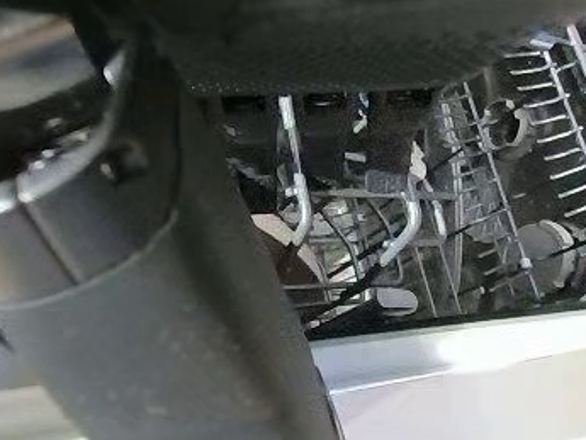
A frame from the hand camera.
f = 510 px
Query: Which of these is closer to the viewer: pixel column 530, row 386 or pixel column 87, row 316?
Result: Pixel column 87, row 316
Query: i need the depth for pixel column 405, row 78
Result: Roughly 0.073 meters
Query: Which has the lower depth value, pixel column 379, row 413 or pixel column 422, row 29?
Result: Pixel column 422, row 29
Query: Camera distance of pixel column 180, row 434?
Result: Roughly 0.068 meters
Query: Kindly provide the distance between pixel column 87, row 316 and pixel column 422, row 29.
Result: Roughly 0.050 meters
Query: camera to pixel column 152, row 354 distance pls
Result: Roughly 0.061 meters
